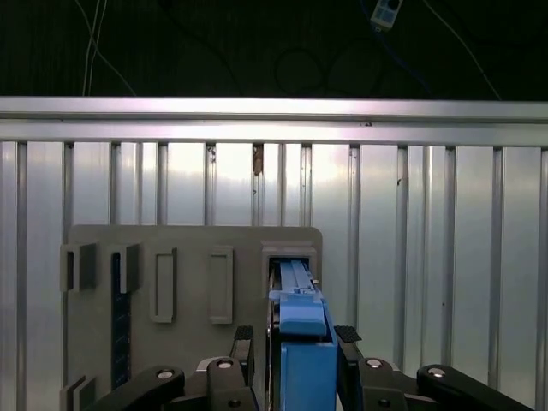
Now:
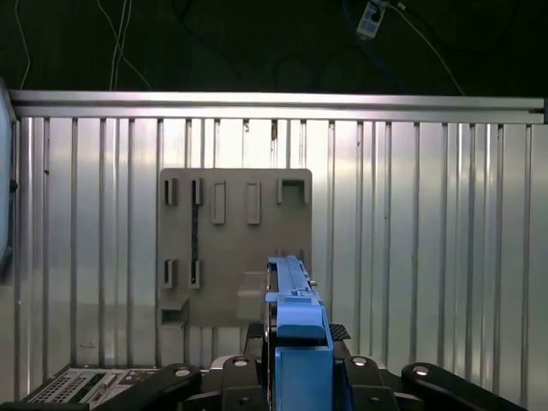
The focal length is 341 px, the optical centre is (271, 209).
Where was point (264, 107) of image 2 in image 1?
[241, 122]
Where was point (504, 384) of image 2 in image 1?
out of view
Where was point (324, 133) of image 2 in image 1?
[343, 164]
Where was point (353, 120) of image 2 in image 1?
[389, 143]
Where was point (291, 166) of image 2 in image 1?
[287, 221]
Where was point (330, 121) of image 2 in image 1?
[351, 144]
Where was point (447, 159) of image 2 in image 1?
out of view
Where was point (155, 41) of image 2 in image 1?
[135, 35]
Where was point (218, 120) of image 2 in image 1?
[165, 144]
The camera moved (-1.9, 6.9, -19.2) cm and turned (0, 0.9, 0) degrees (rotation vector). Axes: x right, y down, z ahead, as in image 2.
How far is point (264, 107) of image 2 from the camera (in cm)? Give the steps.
In image 1: (241, 122)
Lens distortion: small
With the camera's turn undone = (241, 122) rotated by (0, -0.9, 0) degrees = (236, 122)
Shift in x = 236 − 264 = -28 px
Pixels from centre = 236 − 271 = -35 px
Depth = (focal length × move right − pixels from centre × move ahead) ÷ shift = (341 × (-1.9) − (-35) × (-19.2)) ÷ (-28) = (-647.9 − 672) ÷ (-28) = -1319.9 ÷ (-28) = 47.1 cm
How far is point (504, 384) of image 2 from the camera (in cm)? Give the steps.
In image 1: out of view, so can't triangulate
Estimated depth ≈ 47.7 cm
